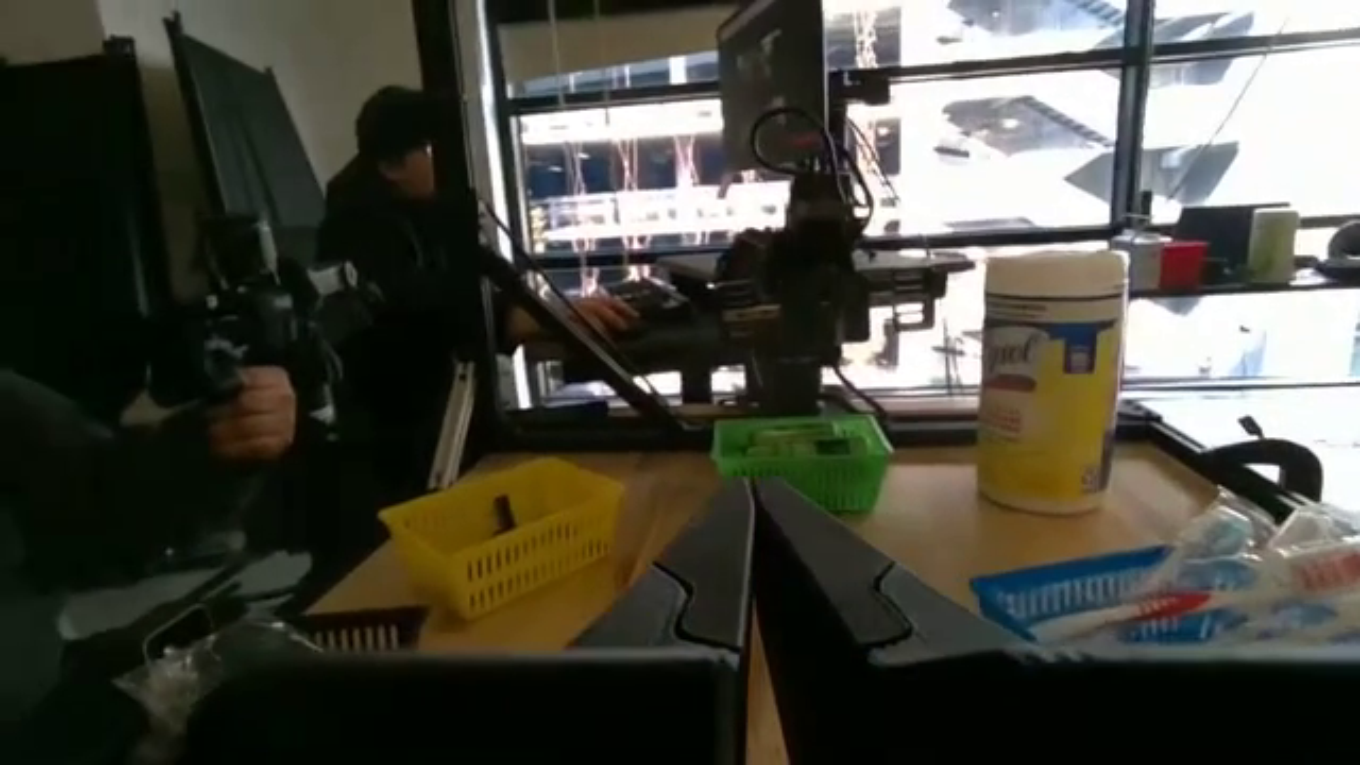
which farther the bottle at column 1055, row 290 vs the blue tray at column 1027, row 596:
bottle
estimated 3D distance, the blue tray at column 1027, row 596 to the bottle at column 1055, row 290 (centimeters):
26
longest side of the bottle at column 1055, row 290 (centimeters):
21
